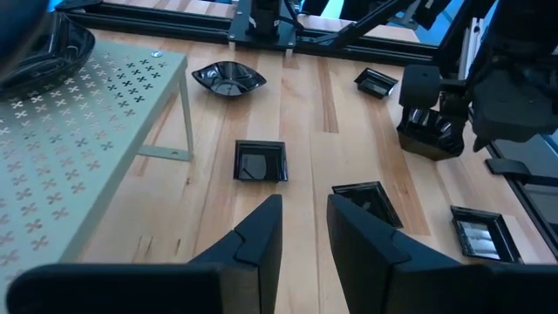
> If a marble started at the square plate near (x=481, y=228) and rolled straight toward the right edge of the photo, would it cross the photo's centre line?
No.
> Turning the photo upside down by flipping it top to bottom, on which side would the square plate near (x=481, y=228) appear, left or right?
Right.
